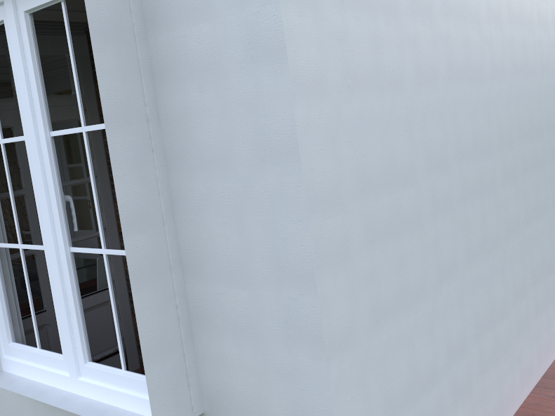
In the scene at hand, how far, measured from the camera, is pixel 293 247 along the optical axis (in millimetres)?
2220

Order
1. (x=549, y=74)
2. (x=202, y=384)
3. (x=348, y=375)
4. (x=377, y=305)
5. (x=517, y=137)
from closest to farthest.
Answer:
(x=348, y=375), (x=377, y=305), (x=202, y=384), (x=517, y=137), (x=549, y=74)

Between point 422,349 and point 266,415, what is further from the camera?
point 422,349

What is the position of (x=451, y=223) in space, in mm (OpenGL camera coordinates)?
(856, -76, -3033)

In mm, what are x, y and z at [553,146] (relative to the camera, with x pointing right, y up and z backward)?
(1974, 440, -4354)

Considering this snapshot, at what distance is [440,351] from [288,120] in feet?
4.79

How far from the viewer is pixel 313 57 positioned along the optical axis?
7.17ft

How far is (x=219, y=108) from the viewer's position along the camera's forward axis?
2314 mm

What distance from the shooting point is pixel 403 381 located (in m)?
2.65

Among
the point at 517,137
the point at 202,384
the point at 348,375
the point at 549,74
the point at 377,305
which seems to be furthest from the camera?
the point at 549,74

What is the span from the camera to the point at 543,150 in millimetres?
4167

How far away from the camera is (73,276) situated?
9.82 feet

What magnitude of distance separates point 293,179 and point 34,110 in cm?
144

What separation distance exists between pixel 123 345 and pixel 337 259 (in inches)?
130

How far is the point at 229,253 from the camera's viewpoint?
2434mm

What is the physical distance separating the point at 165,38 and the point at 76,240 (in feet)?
9.01

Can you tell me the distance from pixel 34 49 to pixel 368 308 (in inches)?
74.1

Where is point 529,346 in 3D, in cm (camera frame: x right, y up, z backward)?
(158, -87, -387)

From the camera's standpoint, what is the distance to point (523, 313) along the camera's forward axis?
381 cm

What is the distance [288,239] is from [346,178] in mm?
334

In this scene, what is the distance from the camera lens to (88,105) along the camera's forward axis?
15.9ft

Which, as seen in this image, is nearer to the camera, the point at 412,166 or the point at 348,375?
the point at 348,375
